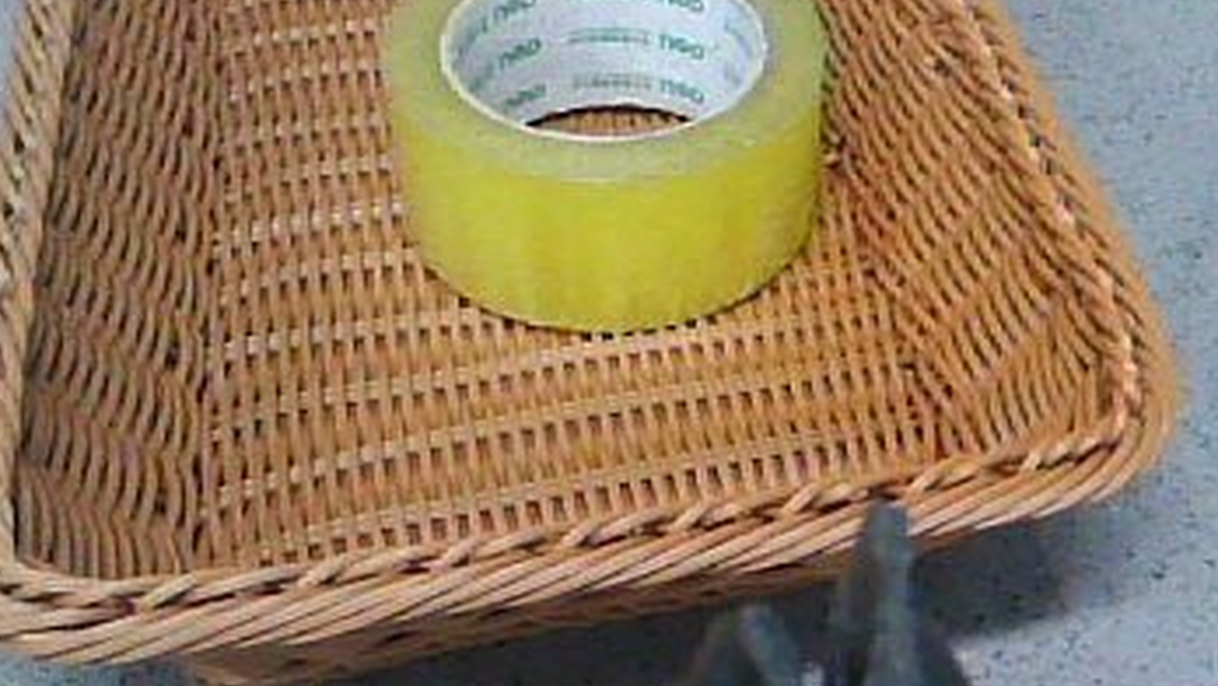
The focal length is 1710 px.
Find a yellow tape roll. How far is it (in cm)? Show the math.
Position in the image: (572, 232)
Edges: (393, 129), (820, 129)
Apparent size = 820 - 393 = 427 px
Physical size ≈ 10.2 cm
Depth = focal length × physical size / apparent size = 1710 × 10.2 / 427 = 40.8 cm
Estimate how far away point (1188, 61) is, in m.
0.54
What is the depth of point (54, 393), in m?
0.36
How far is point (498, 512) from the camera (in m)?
0.39
